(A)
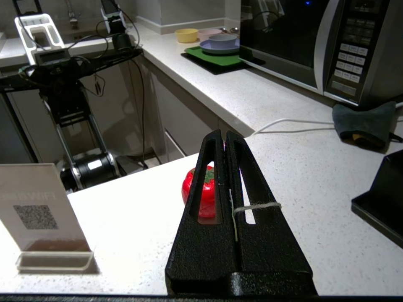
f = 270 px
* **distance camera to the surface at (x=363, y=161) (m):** 0.509
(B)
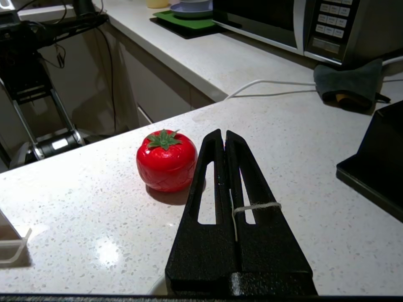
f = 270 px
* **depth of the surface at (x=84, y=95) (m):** 1.570
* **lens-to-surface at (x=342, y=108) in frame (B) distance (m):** 0.491
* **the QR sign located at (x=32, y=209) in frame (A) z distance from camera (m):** 0.324
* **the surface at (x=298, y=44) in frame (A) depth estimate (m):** 0.696
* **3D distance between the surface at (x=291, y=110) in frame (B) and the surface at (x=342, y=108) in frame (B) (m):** 0.091
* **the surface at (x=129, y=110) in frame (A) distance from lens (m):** 1.715
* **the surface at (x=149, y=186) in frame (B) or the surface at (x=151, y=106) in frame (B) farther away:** surface at (x=151, y=106) in frame (B)
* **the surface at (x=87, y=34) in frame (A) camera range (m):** 1.793
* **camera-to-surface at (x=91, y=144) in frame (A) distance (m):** 1.704
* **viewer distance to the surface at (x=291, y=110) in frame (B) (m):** 0.490
